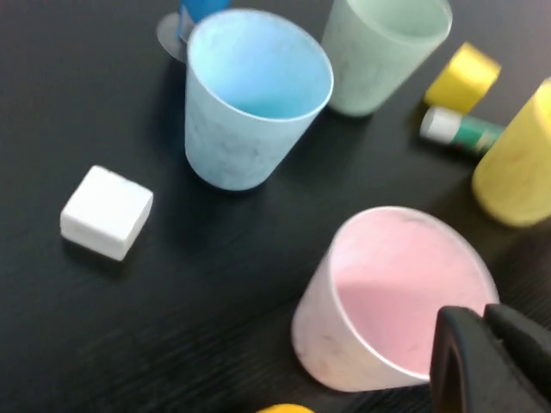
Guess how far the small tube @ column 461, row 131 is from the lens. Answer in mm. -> 421 mm
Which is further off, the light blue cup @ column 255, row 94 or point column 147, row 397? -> the light blue cup @ column 255, row 94
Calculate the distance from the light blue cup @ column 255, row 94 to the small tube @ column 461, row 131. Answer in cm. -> 18.7 cm
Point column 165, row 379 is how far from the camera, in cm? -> 26.7 cm
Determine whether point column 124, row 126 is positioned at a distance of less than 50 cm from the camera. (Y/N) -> Y
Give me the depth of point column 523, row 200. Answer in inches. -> 14.9 in
